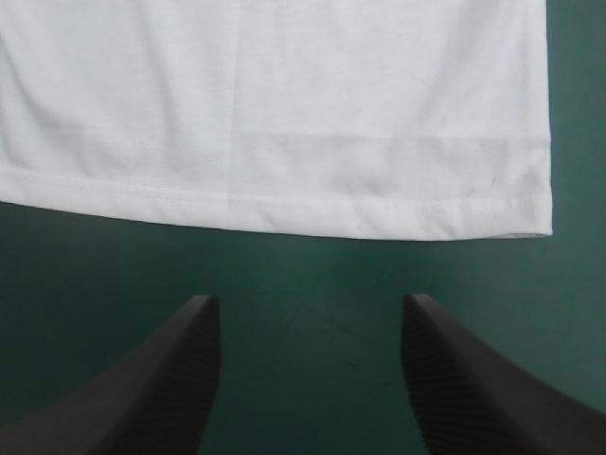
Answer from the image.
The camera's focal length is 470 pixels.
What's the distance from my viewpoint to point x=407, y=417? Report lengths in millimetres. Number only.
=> 243
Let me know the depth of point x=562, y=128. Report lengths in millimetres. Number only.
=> 232
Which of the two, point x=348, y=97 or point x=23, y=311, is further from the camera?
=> point x=23, y=311
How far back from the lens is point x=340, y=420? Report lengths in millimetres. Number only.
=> 249
